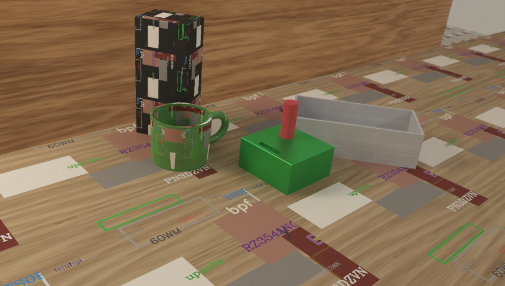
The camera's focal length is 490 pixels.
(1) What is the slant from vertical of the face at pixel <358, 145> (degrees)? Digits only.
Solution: 0
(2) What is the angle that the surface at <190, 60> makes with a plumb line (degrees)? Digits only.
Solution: 0
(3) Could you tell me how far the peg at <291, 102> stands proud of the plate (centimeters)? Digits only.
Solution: 4.5
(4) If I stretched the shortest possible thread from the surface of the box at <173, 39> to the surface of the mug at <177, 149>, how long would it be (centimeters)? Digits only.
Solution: 0.5
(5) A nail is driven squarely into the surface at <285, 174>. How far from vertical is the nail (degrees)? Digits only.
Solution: 90
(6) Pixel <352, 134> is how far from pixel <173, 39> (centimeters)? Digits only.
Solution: 25.7
